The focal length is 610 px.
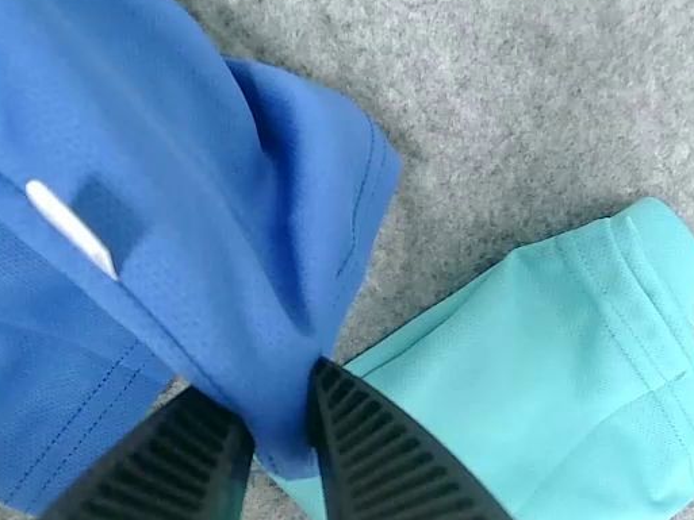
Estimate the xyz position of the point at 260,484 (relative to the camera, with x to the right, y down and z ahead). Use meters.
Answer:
(-0.033, 0.086, 0.233)

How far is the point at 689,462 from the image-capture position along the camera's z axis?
0.245 meters

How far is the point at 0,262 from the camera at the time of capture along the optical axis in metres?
0.167

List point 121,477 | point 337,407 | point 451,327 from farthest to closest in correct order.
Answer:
point 451,327
point 337,407
point 121,477

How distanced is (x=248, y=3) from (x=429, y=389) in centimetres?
14.1

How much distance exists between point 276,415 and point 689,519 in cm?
27.8

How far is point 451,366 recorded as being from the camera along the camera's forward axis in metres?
0.216

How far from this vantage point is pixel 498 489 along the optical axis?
0.794 ft

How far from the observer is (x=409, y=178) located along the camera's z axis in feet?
0.713

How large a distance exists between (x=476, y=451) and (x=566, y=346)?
2.06 inches

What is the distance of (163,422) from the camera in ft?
0.338

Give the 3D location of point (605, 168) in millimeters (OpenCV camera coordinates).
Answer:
(100, -36, 240)

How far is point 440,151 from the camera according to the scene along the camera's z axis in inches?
8.59

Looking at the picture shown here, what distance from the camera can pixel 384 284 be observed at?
22.5 cm

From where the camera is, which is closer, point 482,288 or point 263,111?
point 263,111

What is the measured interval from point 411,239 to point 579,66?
88mm

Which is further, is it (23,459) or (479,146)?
(479,146)

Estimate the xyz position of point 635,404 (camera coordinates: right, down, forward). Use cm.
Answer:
(11.2, 5.6, 24.0)

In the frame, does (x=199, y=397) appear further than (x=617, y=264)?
No

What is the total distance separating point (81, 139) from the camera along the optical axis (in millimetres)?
107

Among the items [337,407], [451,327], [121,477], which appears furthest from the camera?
[451,327]

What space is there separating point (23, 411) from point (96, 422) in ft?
0.069
